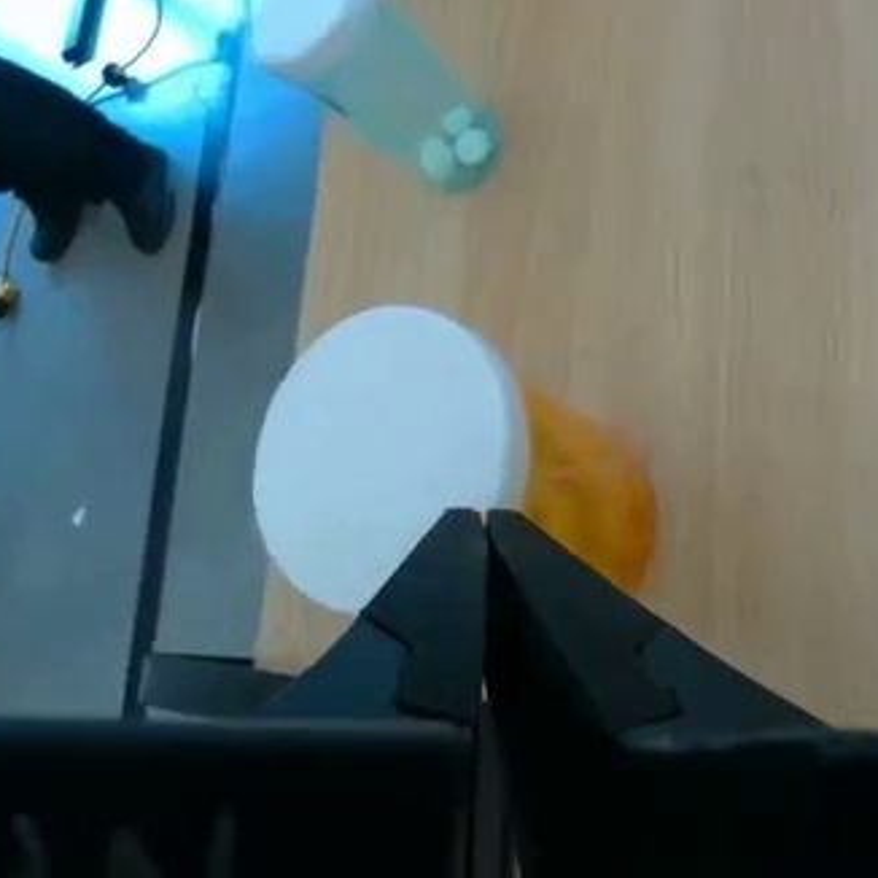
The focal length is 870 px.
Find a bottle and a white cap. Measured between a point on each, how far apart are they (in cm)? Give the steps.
Bottle: pixel (338, 41), depth ≈ 17.7 cm
White cap: pixel (391, 437), depth ≈ 12.9 cm
Gap across the image ≈ 8.0 cm
Depth gap = 17.7 - 12.9 = 4.8 cm
Distance = sqrt(gap across the image^2 + depth gap^2) = sqrt(8.0^2 + 4.8^2) = 9.3 cm
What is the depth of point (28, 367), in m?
2.235
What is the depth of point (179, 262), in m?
1.964
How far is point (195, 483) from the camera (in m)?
1.742
